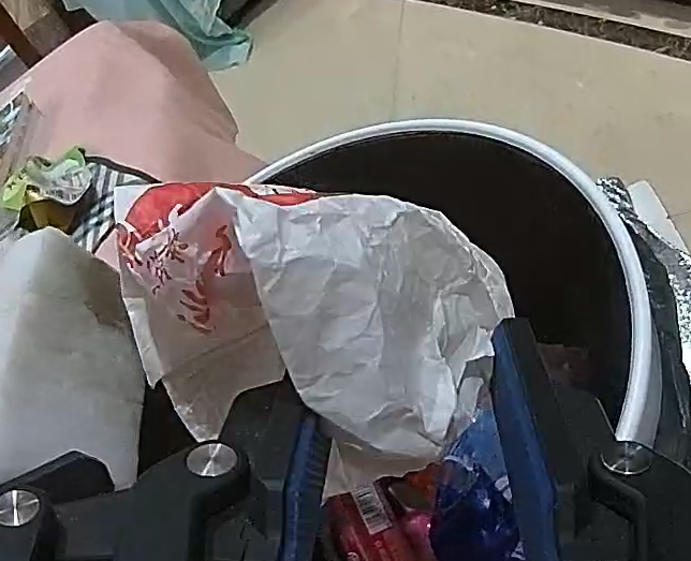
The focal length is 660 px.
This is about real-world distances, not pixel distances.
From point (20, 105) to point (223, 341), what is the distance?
1.770ft

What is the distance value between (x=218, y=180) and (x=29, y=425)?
288 mm

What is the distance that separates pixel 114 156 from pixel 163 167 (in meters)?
0.05

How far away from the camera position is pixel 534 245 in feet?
0.78

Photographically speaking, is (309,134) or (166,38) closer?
(166,38)

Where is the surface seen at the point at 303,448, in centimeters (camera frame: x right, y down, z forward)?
(-0.6, 2.3, 8.8)

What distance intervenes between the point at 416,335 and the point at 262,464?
0.03 metres

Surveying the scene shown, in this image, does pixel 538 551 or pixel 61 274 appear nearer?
pixel 538 551

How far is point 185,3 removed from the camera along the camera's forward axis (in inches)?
60.58

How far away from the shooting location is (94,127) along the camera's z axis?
49.1 centimetres

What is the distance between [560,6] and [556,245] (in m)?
1.01

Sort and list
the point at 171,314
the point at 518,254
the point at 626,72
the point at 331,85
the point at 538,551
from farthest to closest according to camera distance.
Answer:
the point at 331,85
the point at 626,72
the point at 518,254
the point at 171,314
the point at 538,551

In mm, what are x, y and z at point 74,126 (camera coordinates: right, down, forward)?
(-233, -123, 519)

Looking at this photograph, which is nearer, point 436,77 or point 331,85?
point 436,77

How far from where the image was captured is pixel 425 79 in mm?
1151

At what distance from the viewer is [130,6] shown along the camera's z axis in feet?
5.38

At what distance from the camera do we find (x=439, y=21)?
1.24m

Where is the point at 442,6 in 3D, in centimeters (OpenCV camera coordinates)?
(19.6, -55.7, 126.2)

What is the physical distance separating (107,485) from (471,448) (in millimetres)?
111

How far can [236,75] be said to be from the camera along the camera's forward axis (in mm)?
1539

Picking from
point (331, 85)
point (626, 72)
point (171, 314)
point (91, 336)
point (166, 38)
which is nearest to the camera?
point (171, 314)

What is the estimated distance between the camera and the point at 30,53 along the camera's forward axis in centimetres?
224.6

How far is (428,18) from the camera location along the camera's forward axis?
4.126ft
